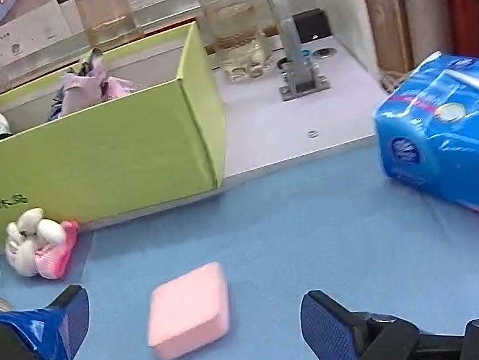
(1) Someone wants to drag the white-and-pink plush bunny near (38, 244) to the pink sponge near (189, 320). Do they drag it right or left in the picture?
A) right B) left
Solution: A)
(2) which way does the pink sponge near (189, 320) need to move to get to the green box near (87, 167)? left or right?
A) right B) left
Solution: B)
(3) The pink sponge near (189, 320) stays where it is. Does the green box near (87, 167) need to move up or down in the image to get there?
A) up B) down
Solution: B)
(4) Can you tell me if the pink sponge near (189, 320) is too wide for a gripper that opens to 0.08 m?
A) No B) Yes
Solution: A)
